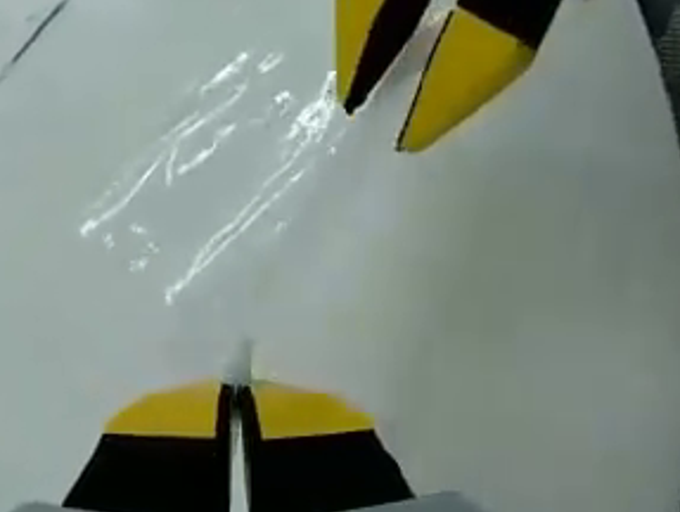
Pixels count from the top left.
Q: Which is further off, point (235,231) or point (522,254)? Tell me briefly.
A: The more distant is point (235,231).
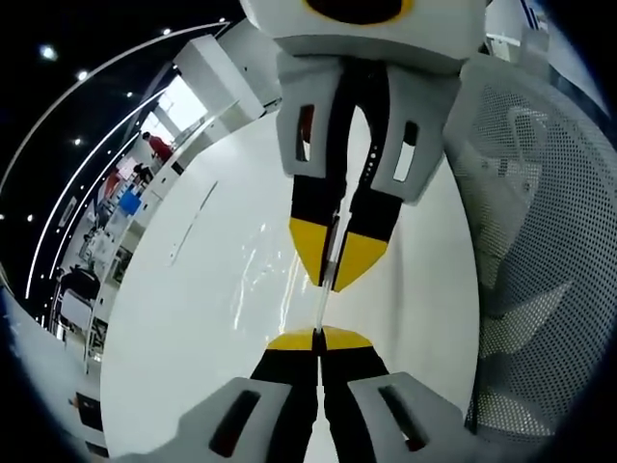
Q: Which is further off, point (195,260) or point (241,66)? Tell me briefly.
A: The more distant is point (241,66).
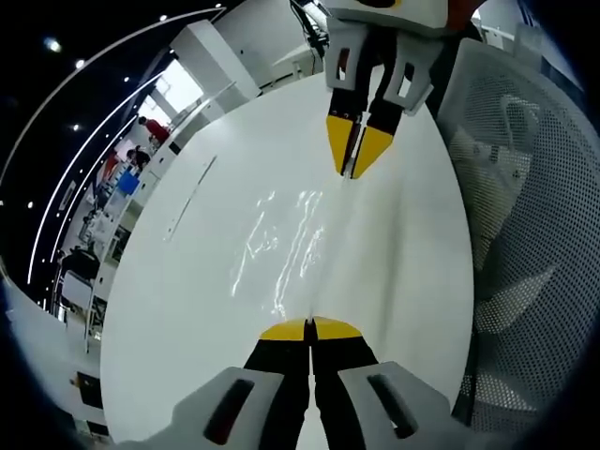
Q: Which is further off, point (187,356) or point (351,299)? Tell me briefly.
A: The more distant is point (187,356).
